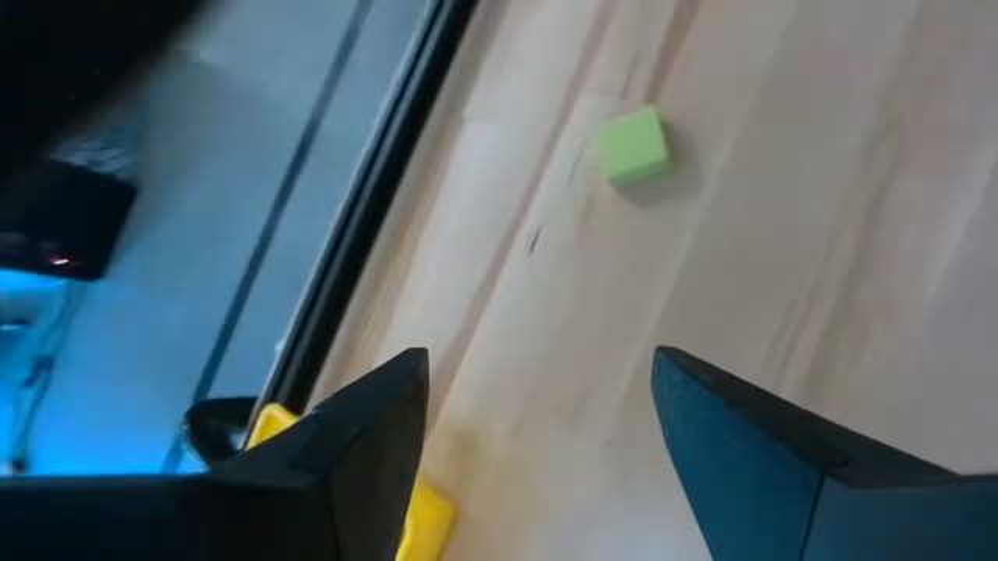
Along the gripper's forward direction, how far do the fingertips have left to the yellow bin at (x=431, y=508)? No need to be exact. Say it as you would aloud.
Nine centimetres.
Which way, and how far, should the hand shift sideways to be centered on the yellow bin? No need to be exact. Say it as you would aloud.
Left four centimetres.
